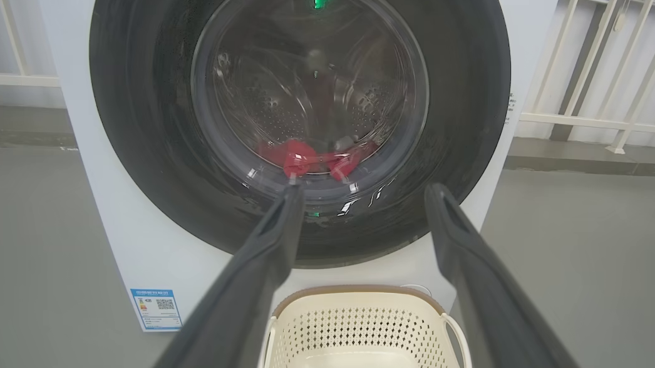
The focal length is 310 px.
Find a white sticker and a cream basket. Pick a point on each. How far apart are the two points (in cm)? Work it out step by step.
White sticker: pixel (156, 305), depth ~ 53.1 cm
Cream basket: pixel (345, 330), depth ~ 59.1 cm
Difference across the image ~ 34.0 cm
Depth difference = 59.1 - 53.1 = 6.0 cm
Straight-line distance = sqrt(difference across the image**2 + depth difference**2) = sqrt(34.0**2 + 6.0**2) = 34.5 cm
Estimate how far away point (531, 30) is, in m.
0.398
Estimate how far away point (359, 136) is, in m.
0.506
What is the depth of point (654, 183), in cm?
153.9
